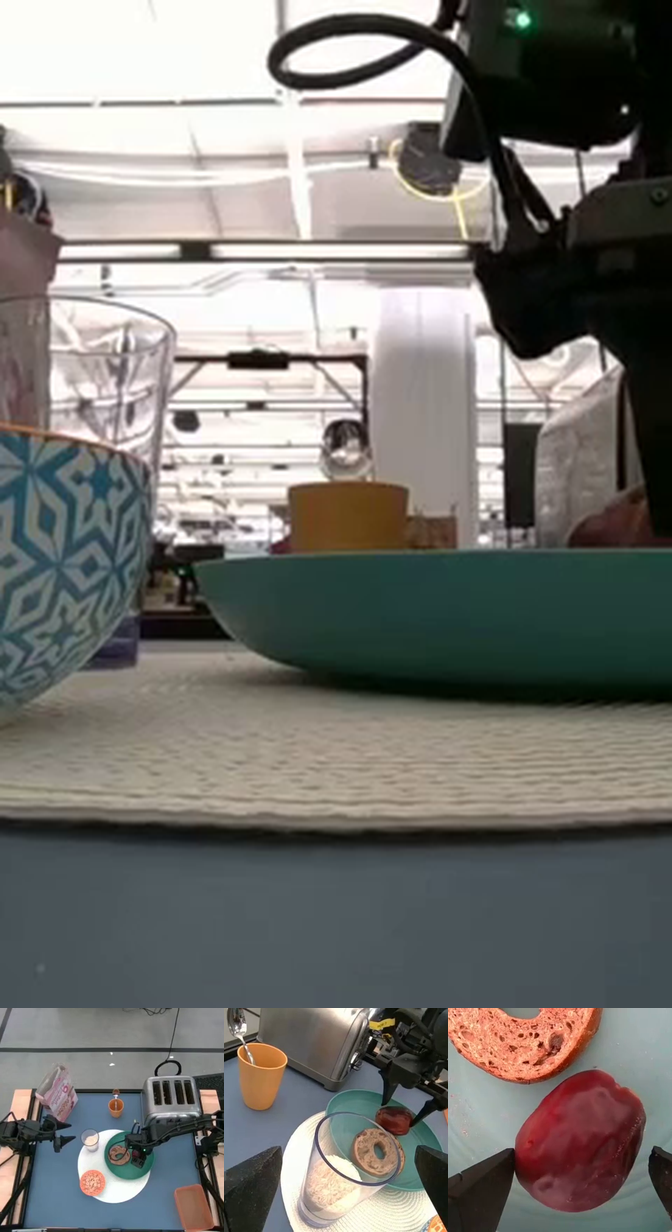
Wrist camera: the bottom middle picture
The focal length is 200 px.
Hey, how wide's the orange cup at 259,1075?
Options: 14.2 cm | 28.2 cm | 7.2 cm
7.2 cm
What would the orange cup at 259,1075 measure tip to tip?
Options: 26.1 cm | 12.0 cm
12.0 cm
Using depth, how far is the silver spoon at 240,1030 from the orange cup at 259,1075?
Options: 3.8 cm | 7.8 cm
7.8 cm
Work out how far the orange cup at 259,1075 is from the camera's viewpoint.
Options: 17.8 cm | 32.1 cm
32.1 cm
